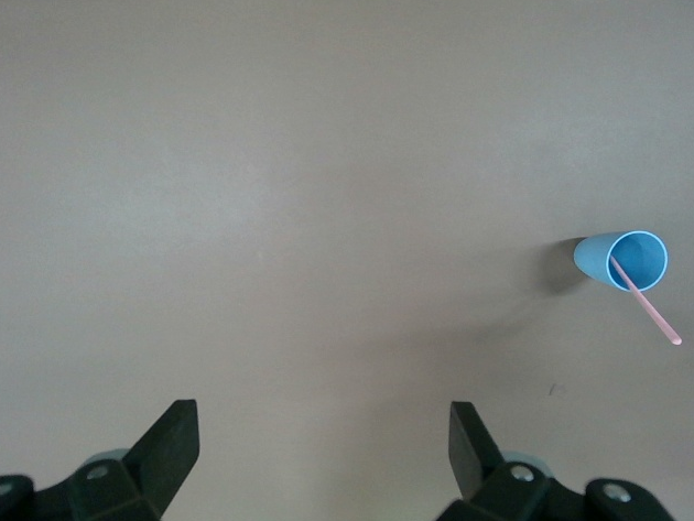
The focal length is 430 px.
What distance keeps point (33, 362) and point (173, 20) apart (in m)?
0.547

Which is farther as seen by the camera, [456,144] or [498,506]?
[456,144]

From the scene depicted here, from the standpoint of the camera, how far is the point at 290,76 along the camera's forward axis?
0.605 metres

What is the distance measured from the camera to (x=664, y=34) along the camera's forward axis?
599 mm

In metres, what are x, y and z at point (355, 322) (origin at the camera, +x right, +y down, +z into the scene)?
(0.012, 0.092, 0.639)

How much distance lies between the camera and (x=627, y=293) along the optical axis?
634 millimetres

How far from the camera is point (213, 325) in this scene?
2.098 ft

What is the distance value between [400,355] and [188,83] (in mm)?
500

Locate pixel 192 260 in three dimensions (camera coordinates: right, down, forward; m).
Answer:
(-0.228, 0.000, 0.630)

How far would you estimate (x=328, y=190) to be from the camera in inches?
24.41

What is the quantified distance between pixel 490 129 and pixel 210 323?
499 millimetres

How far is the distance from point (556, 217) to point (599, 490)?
0.595 m

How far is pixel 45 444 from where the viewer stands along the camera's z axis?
65.8 cm

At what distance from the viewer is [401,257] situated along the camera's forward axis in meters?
0.629

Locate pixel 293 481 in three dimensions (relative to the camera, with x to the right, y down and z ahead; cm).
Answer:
(-8.4, 34.8, 66.4)

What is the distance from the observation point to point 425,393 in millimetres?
650

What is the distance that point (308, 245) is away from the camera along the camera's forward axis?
0.628 m

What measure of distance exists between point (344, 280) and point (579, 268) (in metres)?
0.345

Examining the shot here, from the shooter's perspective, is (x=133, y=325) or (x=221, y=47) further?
(x=133, y=325)

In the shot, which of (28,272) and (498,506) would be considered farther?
(28,272)

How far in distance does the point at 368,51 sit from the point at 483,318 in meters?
0.422
